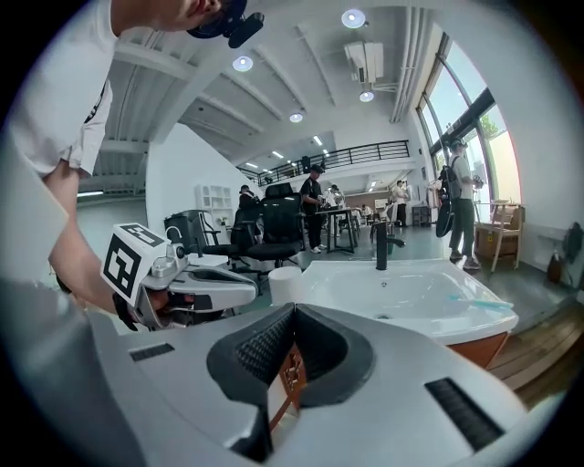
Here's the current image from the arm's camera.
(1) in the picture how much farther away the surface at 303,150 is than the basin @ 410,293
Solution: 22.8 feet
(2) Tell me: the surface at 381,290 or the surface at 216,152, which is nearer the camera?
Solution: The surface at 381,290
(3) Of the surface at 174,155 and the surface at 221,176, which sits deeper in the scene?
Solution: The surface at 221,176
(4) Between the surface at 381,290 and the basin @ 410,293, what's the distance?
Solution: 0.3 feet
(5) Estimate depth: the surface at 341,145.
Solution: 19.1 feet
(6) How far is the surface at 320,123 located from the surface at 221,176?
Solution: 18.4 feet
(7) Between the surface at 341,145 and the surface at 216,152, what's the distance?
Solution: 18.1 feet
